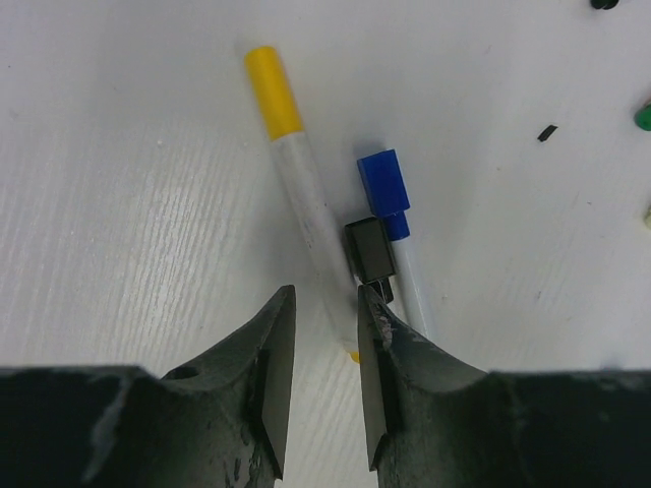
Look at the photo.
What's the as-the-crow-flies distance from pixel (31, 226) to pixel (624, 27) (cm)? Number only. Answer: 24.0
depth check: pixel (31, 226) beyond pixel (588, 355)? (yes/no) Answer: No.
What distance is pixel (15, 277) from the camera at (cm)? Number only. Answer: 14.2
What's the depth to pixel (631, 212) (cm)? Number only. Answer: 17.2
